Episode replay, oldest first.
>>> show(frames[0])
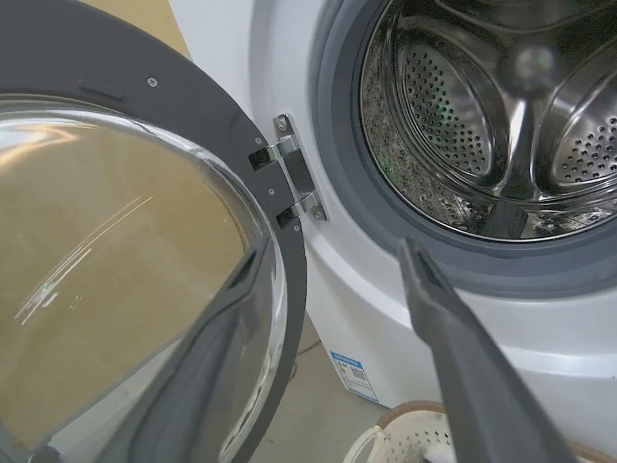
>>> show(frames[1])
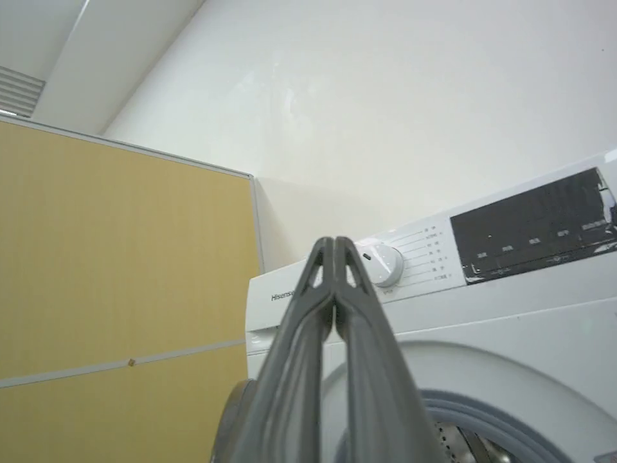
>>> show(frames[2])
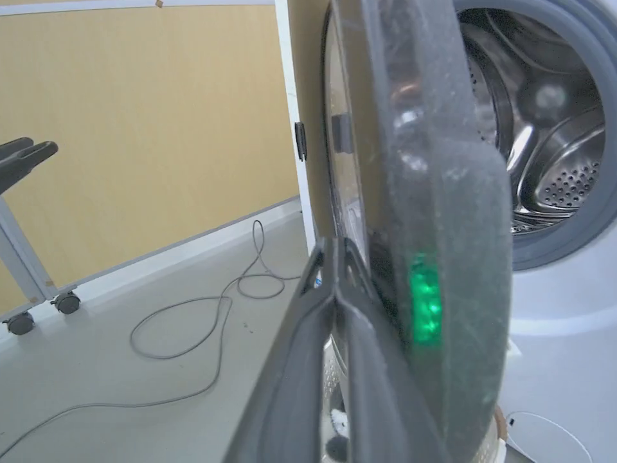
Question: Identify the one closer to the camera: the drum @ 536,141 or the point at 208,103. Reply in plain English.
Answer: The drum @ 536,141 is closer to the camera.

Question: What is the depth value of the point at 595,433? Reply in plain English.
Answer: Depth: 36.0 cm.

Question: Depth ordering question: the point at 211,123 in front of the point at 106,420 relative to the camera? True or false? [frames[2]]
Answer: false

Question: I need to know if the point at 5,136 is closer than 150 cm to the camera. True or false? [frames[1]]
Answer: true

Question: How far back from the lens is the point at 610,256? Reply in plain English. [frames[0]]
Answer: 22.7 cm, roughly.

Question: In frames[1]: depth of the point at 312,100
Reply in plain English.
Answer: It's 115.0 cm away.

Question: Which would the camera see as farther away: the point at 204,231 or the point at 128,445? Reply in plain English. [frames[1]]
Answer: It's the point at 204,231.

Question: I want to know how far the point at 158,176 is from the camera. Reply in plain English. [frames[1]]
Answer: Around 112.6 cm.

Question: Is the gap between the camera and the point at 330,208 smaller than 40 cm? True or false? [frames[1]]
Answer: false

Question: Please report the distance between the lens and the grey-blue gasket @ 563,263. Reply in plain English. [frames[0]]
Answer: 26.5 cm, roughly.

